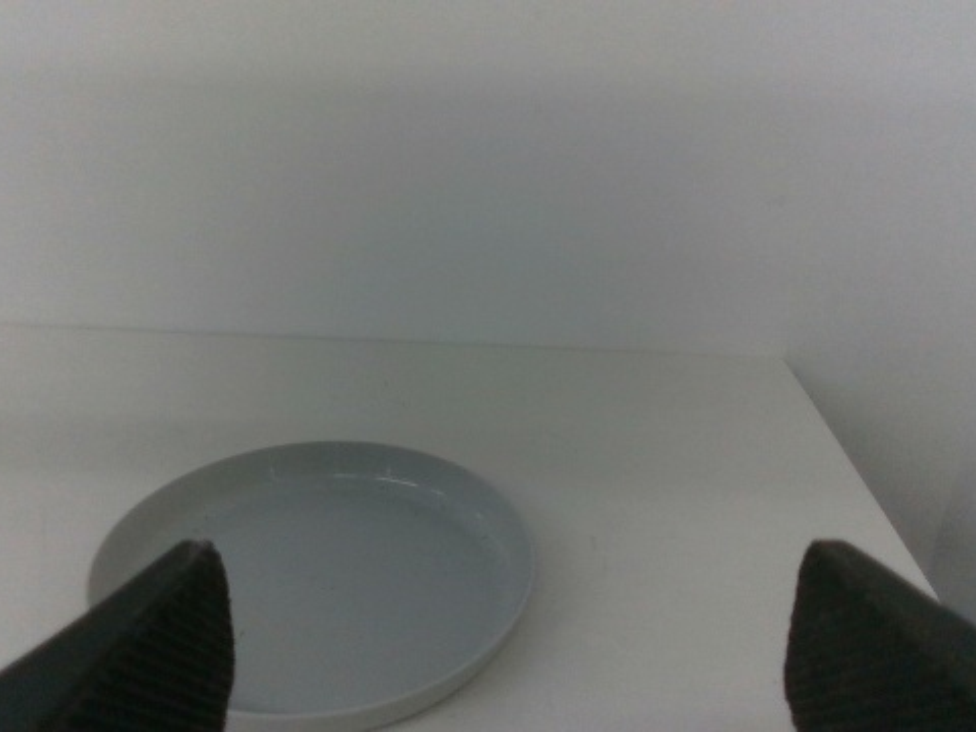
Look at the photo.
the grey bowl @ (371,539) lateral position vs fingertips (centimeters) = 5 left
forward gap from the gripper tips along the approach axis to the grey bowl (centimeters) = 28
